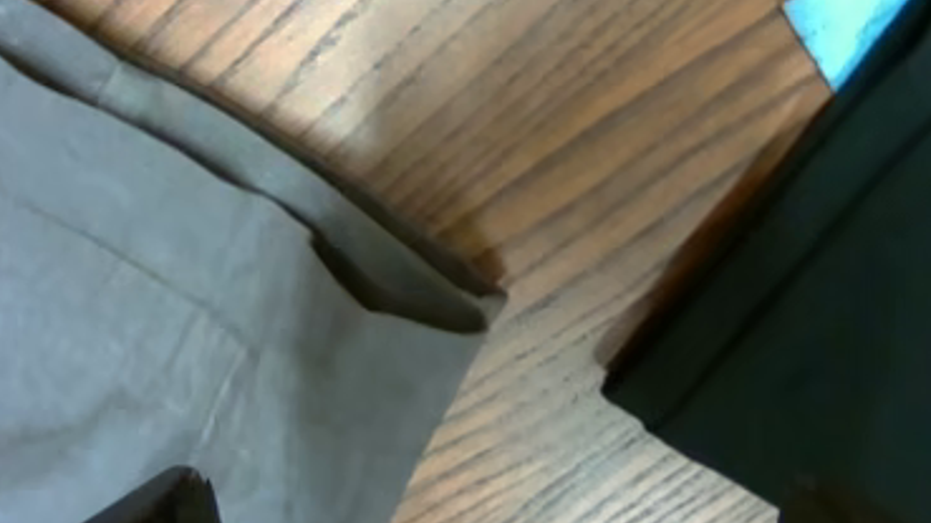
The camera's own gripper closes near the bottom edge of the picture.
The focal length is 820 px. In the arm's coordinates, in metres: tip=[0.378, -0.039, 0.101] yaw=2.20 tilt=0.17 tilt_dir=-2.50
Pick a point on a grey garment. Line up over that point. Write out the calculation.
Grey garment: pixel (44, 294)
Spot straight below the gripper: (497, 244)
Error right in the picture ≈ -0.115 m
Error up in the picture ≈ -0.015 m
Picture right, in the arm's axes = (cos(yaw), sin(yaw)) = (cos(2.20), sin(2.20)) = (-0.589, 0.808)
Picture up, in the arm's axes = (-sin(yaw), cos(yaw)) = (-0.808, -0.589)
Move = error right * picture right + error up * picture up = -0.115 * (-0.589, 0.808) + (-0.015) * (-0.808, -0.589) = (0.080, -0.084) m
New position = tip + move = (0.378, -0.039) + (0.080, -0.084) = (0.458, -0.123) m
Length of the move = sqrt(0.080^2 + (-0.084)^2) = 0.116 m
Already lined up (within 0.02 m)? 0.116 >= 0.02, so no
